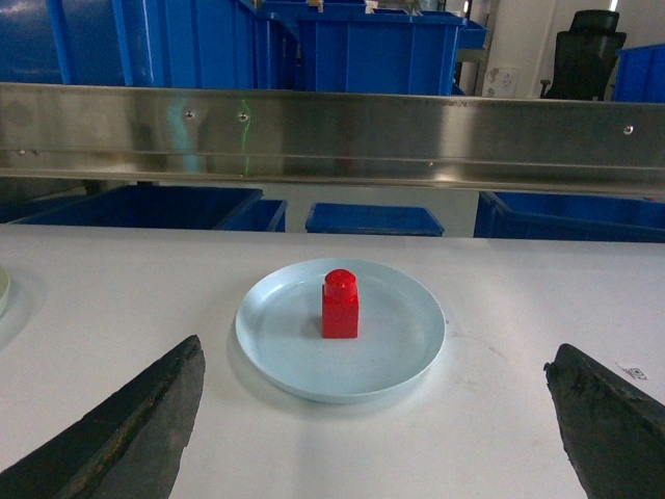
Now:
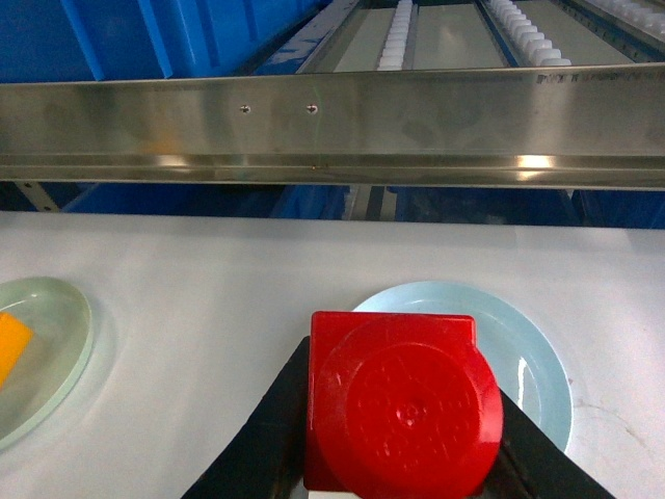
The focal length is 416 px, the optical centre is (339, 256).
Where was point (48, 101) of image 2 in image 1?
[14, 98]
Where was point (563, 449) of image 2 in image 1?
[439, 352]
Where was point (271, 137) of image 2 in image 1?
[208, 140]
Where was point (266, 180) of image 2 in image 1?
[200, 180]
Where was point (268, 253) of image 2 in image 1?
[196, 250]
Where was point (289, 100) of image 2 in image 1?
[225, 109]
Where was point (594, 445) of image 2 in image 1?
[465, 358]
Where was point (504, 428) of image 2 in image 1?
on the gripper
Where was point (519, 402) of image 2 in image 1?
[406, 333]
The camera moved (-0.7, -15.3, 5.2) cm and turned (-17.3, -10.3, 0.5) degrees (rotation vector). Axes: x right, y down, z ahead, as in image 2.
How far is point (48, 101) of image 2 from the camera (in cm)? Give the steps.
Match in image 1: (14, 98)
Lens distortion: small
Without the rotation = (14, 98) rotated by (17.3, 10.3, -0.5) degrees = (77, -34)
Shift in y = -34 - 101 = -135 px
Pixels from centre = -34 - 256 = -290 px
Depth = (focal length * move down - pixels from centre * move ahead) / shift = (416 * (-15.3) - (-290) * 5.2) / (-135) = (-6364.8 - (-1508)) / (-135) = -4856.8 / (-135) = 36.0 cm
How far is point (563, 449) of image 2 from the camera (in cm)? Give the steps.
Match in image 1: (439, 352)
Lens distortion: small
Without the rotation = (439, 352) rotated by (17.3, 10.3, -0.5) degrees = (520, 225)
Shift in y = 225 - 449 = -224 px
Pixels from centre = 225 - 256 = -31 px
Depth = (focal length * move down - pixels from centre * move ahead) / shift = (416 * (-15.3) - (-31) * 5.2) / (-224) = (-6364.8 - (-161.2)) / (-224) = -6203.6 / (-224) = 27.7 cm
